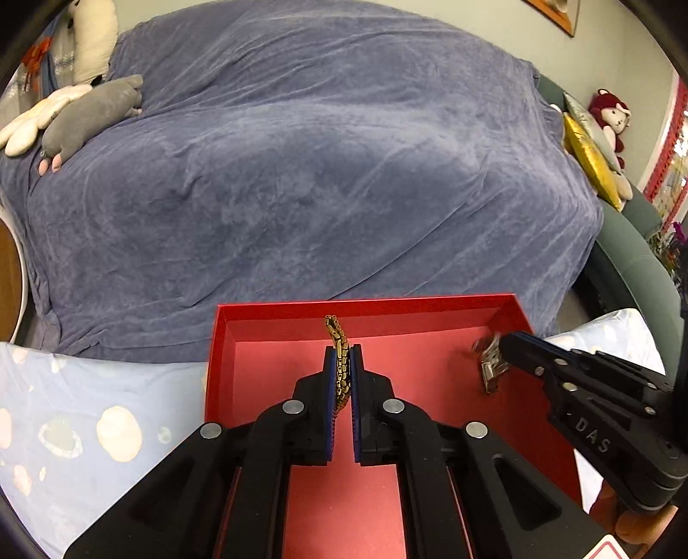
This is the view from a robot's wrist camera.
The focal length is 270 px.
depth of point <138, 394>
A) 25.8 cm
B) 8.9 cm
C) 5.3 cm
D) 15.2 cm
D
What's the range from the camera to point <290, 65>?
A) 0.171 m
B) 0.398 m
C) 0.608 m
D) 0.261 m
C
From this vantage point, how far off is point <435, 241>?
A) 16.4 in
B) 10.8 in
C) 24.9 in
C
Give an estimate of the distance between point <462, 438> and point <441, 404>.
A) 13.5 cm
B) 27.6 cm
A
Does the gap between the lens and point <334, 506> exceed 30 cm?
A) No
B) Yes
A
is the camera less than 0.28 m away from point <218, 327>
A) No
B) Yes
B
